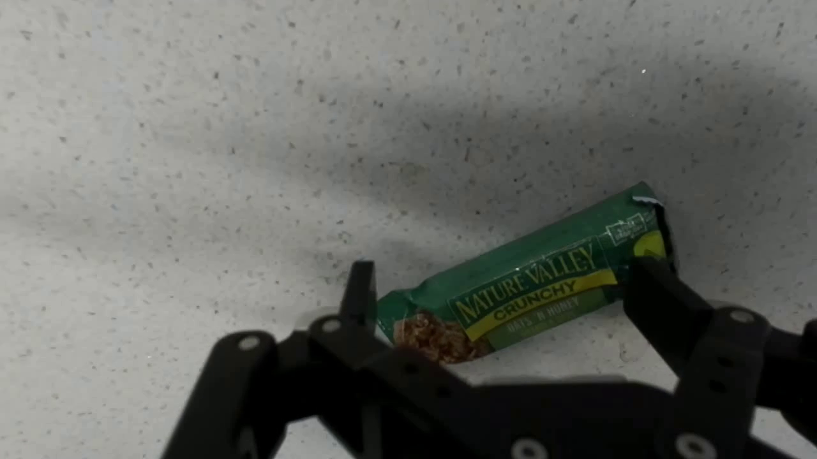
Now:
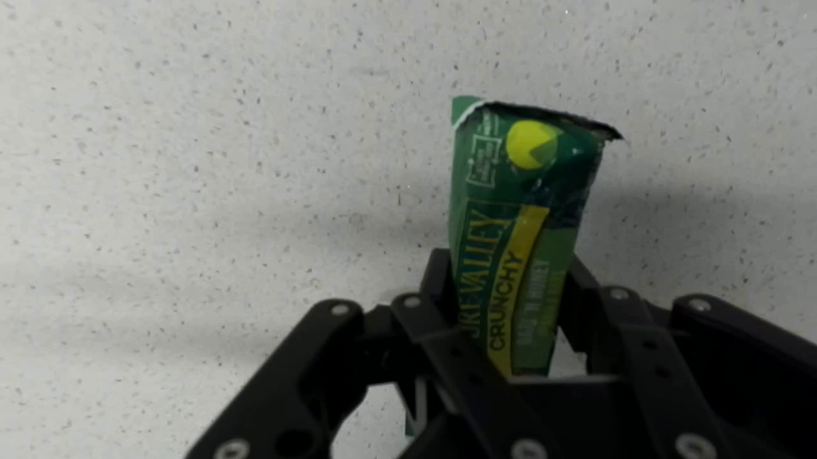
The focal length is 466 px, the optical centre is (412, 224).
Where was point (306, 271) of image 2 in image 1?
[335, 223]
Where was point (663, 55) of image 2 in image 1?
out of view
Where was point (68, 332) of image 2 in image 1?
[32, 252]
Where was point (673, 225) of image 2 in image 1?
[770, 233]
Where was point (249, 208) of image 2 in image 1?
[278, 137]
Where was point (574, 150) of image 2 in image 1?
moved
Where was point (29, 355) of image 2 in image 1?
out of view
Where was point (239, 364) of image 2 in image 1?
[239, 315]
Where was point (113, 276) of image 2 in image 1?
[94, 195]
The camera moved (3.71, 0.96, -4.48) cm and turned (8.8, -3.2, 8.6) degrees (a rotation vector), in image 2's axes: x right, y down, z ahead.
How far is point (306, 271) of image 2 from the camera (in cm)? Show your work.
Match in image 1: (335, 223)
Lens distortion: small
Corrected for the turn = (335, 223) rotated by (-8.8, 3.2, -8.6) degrees = (367, 304)
Disparity in x = 367 - 306 = 61 px
Pixels from centre = 367 - 412 = -45 px
Depth = (focal length * move right - pixels from centre * move ahead) / disparity = (466 * 3.71 - (-45) * (-4.48)) / 61 = (1728.86 - 201.6) / 61 = 1527.26 / 61 = 25.0 cm
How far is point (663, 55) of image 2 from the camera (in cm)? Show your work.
Match in image 1: out of view, so can't triangulate
Depth ~ 21.6 cm
